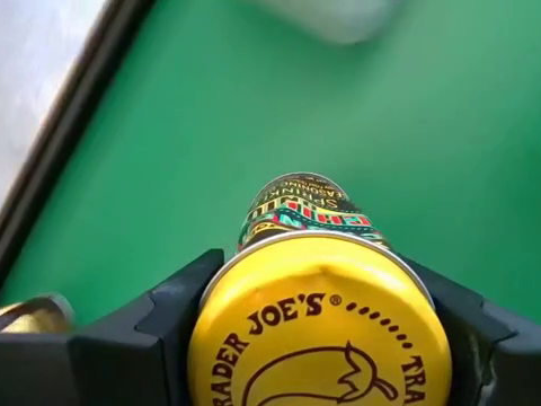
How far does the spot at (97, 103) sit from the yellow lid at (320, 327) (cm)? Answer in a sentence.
I get 26.3 cm.
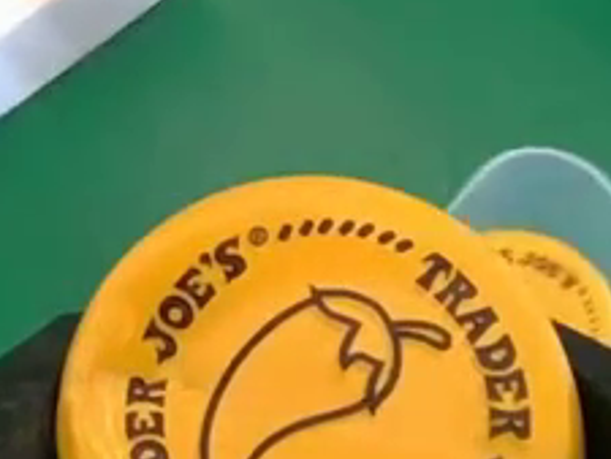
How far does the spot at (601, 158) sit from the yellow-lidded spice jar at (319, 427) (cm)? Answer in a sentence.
I get 28.0 cm.
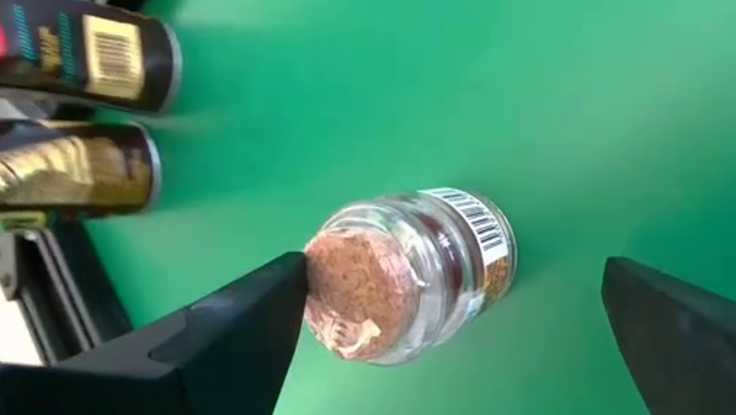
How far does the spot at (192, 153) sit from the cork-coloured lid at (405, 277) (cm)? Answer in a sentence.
I get 14.6 cm.
